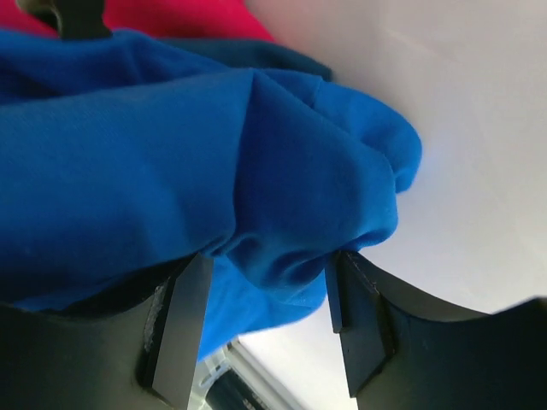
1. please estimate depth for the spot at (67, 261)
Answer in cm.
Approximately 8.8cm.
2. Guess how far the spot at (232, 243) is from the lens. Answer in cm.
Approximately 12.5cm.
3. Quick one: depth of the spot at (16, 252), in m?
Approximately 0.081m.
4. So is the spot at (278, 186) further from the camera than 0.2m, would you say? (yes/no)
No.
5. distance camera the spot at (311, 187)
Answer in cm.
Approximately 11.8cm.
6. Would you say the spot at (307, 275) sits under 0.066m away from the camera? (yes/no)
No.
